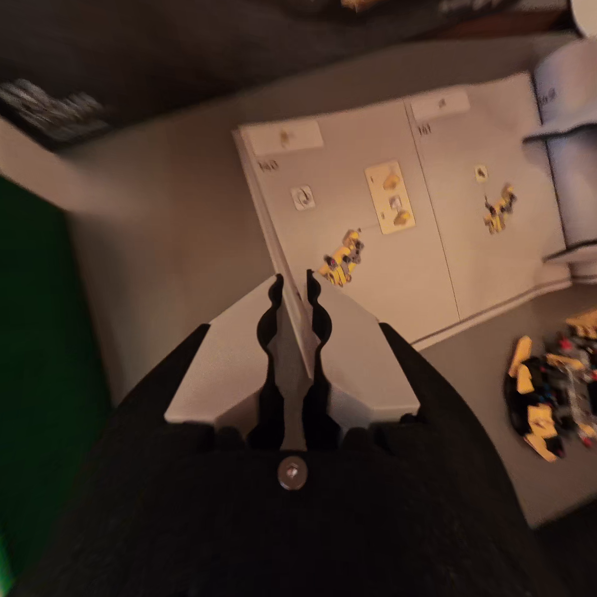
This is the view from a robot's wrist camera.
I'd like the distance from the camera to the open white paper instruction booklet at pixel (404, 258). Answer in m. About 0.208 m
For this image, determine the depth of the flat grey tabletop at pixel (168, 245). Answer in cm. About 17.6 cm
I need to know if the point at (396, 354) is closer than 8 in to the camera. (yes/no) Yes
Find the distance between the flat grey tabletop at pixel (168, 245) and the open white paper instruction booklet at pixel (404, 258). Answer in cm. About 18.2 cm
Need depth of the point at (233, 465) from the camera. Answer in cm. About 5.1 cm
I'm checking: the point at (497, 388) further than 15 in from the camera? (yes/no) No
